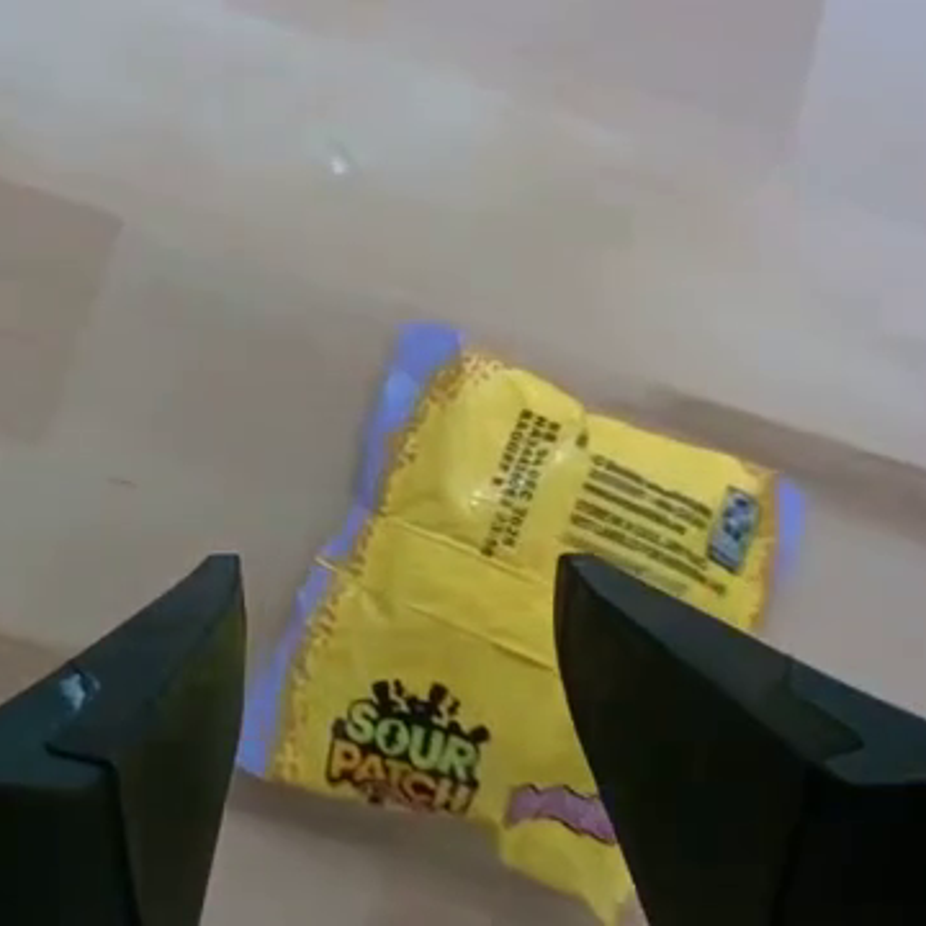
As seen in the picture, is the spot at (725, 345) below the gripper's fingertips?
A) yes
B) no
B
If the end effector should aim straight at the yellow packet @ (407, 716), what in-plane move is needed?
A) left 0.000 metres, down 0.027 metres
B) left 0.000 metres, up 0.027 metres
A
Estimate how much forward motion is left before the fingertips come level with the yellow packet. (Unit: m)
0.012 metres
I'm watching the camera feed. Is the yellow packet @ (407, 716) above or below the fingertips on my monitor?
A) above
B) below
B
